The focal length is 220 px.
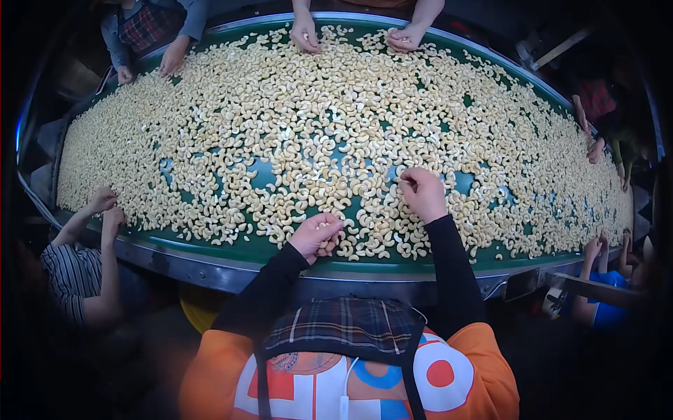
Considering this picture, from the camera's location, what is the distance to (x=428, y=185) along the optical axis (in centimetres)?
35.7

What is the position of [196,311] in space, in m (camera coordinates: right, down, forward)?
(-0.711, 0.479, 0.802)

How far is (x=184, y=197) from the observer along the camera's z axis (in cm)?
43.0

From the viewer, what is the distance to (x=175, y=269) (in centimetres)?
39.7

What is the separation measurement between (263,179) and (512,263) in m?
0.669

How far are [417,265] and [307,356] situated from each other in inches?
13.06

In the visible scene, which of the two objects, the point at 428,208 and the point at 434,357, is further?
the point at 428,208

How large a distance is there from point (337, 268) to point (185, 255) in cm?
35.9

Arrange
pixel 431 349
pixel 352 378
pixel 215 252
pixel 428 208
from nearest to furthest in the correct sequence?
pixel 352 378
pixel 431 349
pixel 428 208
pixel 215 252

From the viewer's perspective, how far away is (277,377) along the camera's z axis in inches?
6.19

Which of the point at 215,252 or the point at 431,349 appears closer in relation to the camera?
the point at 431,349

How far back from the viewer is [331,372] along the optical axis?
6.78 inches

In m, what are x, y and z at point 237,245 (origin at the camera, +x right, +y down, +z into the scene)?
(-0.228, 0.070, 0.431)

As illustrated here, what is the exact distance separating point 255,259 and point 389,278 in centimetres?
29.0

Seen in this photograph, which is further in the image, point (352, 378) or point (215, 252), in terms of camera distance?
point (215, 252)

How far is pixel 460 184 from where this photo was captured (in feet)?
1.497

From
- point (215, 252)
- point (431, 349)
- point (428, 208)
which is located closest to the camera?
point (431, 349)

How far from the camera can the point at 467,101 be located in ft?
1.488

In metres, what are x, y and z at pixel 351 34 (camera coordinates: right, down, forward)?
(0.026, -0.491, 0.443)

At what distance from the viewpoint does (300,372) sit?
0.168 metres

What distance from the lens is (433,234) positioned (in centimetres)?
36.6

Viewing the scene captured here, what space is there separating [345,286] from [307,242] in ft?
0.423

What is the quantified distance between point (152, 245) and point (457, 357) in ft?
2.234
